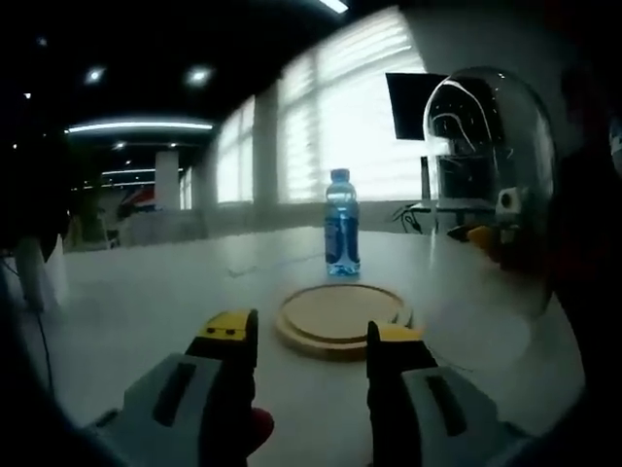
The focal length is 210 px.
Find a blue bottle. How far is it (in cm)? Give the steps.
Pixel: (341, 228)
Edges: (339, 168), (343, 274)
Size in the image = sqrt((343 - 339)**2 + (274 - 168)**2) = 106 px
True size ~ 21.6 cm
Depth = focal length * true size / size in the image = 210 * 21.6 / 106 = 42.8 cm
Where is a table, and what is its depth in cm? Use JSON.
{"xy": [146, 293], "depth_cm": 29.5}
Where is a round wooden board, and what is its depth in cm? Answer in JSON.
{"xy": [339, 313], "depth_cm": 23.6}
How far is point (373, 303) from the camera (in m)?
0.258
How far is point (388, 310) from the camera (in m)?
0.231
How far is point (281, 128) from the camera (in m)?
2.264
